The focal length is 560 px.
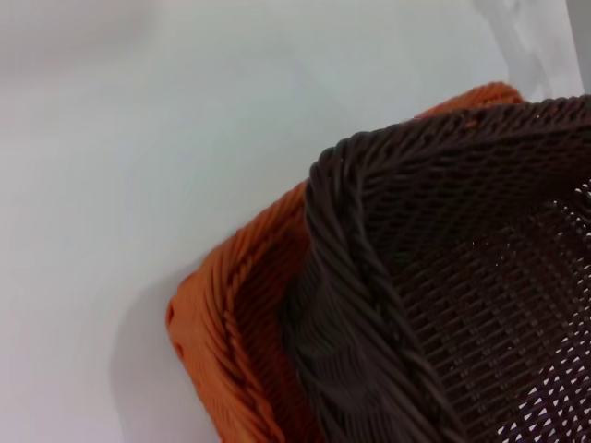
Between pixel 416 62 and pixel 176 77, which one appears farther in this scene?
pixel 416 62

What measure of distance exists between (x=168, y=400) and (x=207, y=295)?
0.090 m

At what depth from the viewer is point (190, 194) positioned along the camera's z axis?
31.8 centimetres

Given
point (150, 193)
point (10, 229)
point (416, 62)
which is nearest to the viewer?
point (10, 229)

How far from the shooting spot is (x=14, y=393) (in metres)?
0.254

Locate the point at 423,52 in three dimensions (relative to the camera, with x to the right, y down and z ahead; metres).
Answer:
(0.101, -0.142, 0.466)

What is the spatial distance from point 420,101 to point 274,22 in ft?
0.502

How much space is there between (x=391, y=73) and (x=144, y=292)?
258 mm

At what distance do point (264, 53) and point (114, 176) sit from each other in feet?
0.428

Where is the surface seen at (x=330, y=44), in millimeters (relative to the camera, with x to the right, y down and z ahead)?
(20, -126, 397)

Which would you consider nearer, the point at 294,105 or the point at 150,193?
the point at 150,193

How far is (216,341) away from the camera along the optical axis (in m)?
0.244

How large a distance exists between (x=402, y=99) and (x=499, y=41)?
0.171 meters

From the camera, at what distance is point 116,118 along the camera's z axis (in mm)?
293

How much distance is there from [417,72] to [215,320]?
0.993ft

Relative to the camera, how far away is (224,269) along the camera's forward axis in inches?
9.94

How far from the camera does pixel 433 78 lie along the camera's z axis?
47.3 centimetres

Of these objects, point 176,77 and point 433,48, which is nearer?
point 176,77

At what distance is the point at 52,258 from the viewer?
0.268 m

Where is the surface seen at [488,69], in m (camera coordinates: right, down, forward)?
(0.175, -0.145, 0.531)

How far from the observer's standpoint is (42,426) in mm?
261

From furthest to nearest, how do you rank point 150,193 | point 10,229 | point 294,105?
1. point 294,105
2. point 150,193
3. point 10,229

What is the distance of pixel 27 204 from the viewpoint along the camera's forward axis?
0.262 metres
